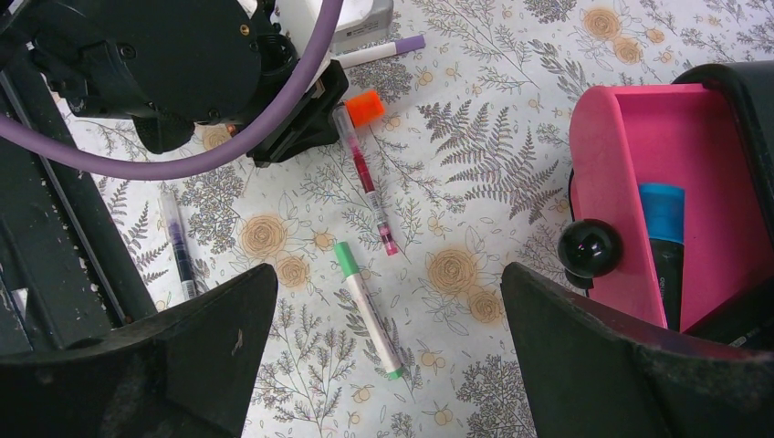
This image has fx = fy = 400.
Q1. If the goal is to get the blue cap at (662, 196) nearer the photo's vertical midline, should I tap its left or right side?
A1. Right

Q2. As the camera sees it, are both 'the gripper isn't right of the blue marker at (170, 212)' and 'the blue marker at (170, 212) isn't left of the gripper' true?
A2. No

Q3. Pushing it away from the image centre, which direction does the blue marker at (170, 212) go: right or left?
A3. Left

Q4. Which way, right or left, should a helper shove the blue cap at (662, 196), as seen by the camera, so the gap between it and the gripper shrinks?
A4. Left

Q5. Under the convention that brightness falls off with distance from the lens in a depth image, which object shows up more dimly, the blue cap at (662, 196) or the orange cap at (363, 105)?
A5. The orange cap

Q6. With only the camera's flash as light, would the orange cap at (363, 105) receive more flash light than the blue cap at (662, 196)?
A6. No

